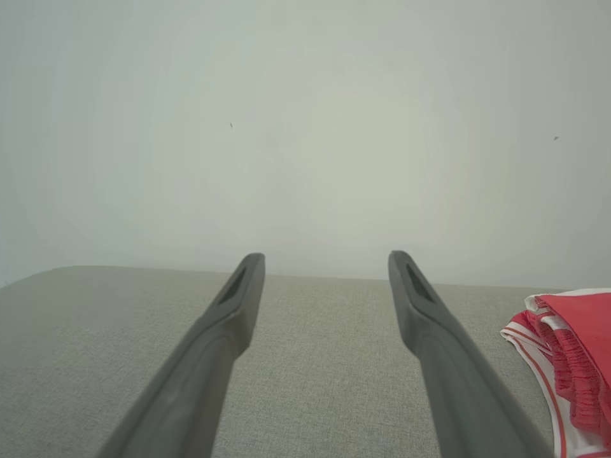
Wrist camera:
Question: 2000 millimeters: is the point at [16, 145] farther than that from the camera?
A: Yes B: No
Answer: B: No

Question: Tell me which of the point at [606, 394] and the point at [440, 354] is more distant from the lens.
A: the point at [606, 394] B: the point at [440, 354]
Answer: A: the point at [606, 394]

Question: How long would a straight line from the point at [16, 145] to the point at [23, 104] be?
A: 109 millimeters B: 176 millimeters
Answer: A: 109 millimeters

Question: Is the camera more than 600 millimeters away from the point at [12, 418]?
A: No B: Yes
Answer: A: No

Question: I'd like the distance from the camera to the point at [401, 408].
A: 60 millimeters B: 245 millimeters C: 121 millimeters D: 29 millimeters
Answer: B: 245 millimeters

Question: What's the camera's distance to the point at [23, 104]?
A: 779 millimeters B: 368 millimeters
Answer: A: 779 millimeters

